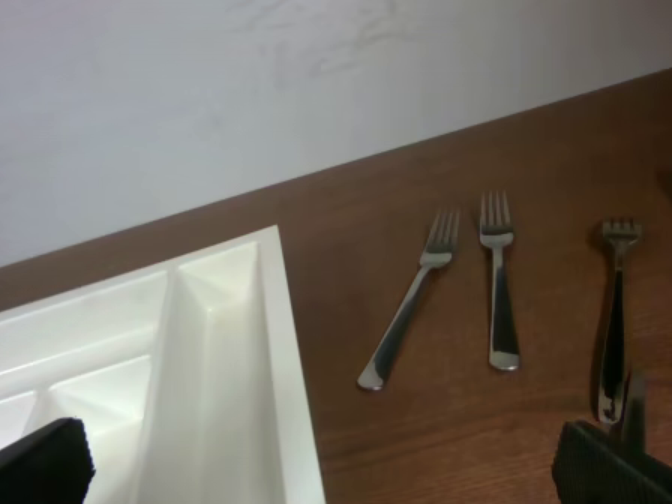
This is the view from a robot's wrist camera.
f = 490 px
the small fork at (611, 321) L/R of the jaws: Right
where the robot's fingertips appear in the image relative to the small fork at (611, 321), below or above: Below
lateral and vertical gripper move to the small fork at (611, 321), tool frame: Right by 18.2 centimeters and down by 8.6 centimeters
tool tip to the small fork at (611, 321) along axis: 18.9 centimeters
